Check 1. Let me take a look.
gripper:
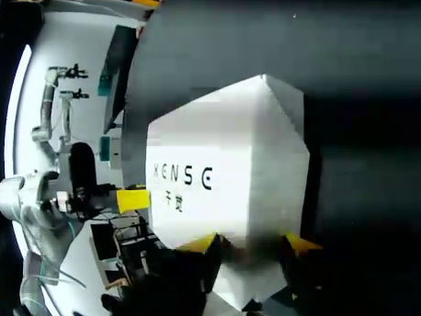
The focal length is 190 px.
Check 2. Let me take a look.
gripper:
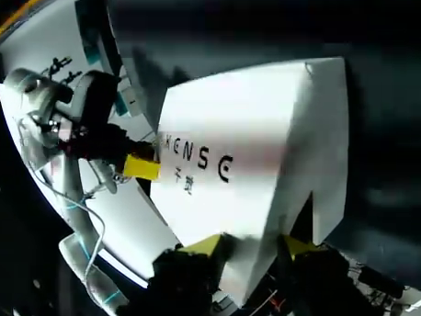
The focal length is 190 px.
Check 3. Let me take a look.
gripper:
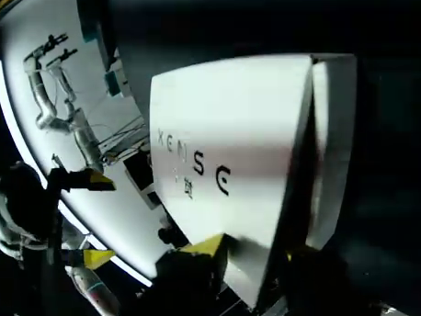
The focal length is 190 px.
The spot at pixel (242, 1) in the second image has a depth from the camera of 11.5 centimetres.
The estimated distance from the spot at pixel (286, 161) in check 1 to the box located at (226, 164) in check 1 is 3.5 centimetres.
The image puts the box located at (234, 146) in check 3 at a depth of 9.2 centimetres.
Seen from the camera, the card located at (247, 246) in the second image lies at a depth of 9.7 centimetres.
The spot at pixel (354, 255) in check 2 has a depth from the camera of 15.8 centimetres.
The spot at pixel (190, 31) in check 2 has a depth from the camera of 19.2 centimetres.
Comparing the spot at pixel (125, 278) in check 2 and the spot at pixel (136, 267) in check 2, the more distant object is the spot at pixel (136, 267) in check 2.
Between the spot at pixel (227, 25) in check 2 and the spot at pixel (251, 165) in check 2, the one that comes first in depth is the spot at pixel (251, 165) in check 2.
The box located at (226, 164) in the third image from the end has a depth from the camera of 11.2 centimetres.
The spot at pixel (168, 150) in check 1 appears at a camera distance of 18.5 centimetres.
